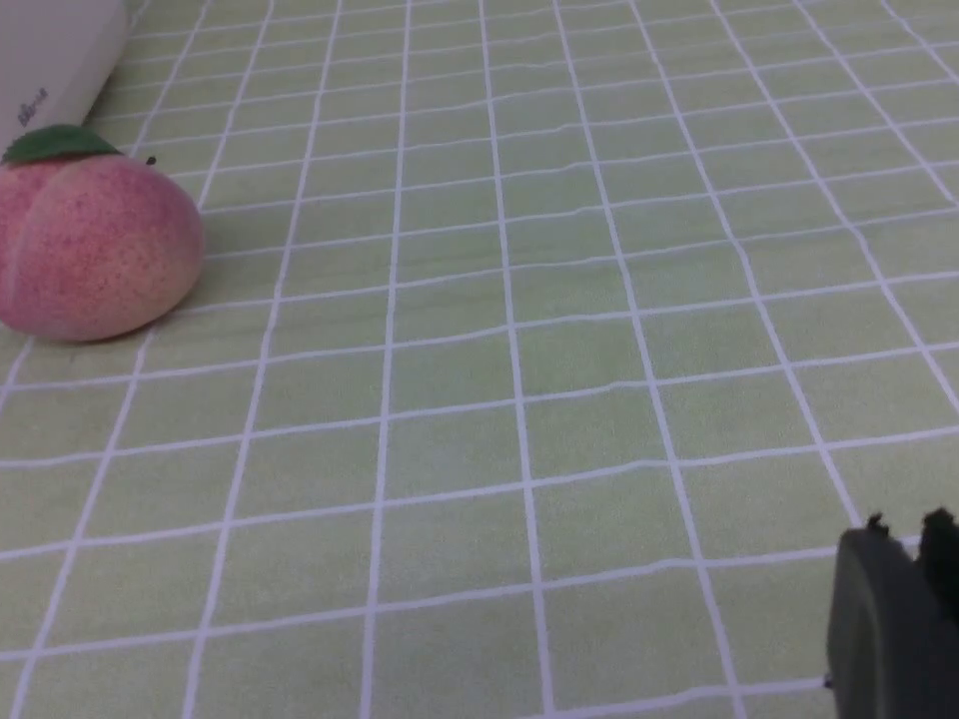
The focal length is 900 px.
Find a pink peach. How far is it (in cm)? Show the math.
Pixel: (87, 233)
Opposite edges: (80, 157), (97, 339)
Apparent span = sqrt((97 - 80)^2 + (339 - 157)^2) = 183 px
True span ≈ 6.7 cm
Distance from the camera = focal length * true span / apparent span = 900 * 6.7 / 183 = 33.0 cm
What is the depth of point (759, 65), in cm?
48.7
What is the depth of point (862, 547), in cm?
10.1
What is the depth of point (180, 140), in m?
0.49
